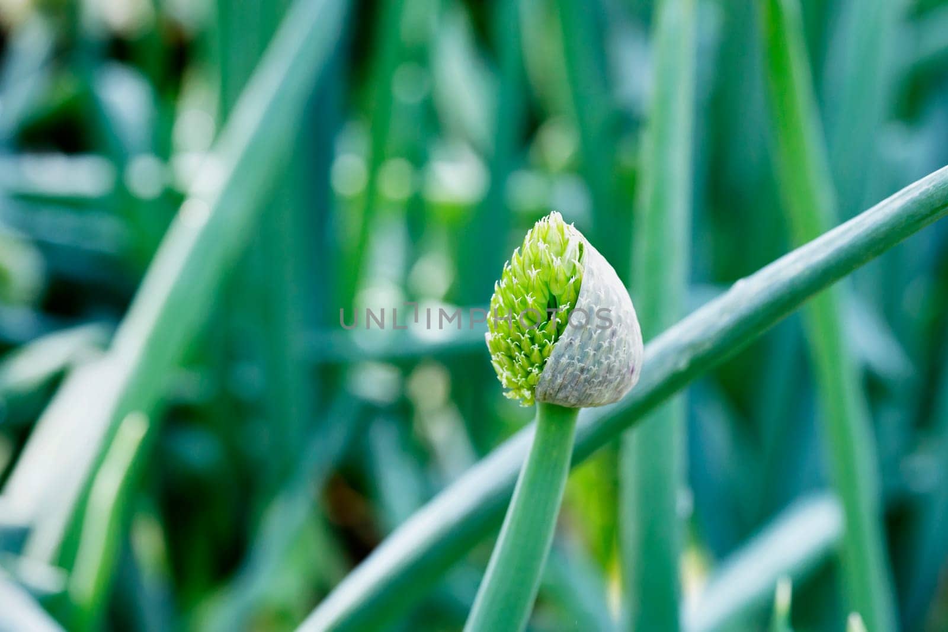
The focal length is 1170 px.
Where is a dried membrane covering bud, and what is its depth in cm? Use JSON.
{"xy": [562, 322], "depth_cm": 19.6}
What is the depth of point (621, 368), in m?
0.20
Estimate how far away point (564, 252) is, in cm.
20.1
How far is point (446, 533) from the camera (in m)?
0.26
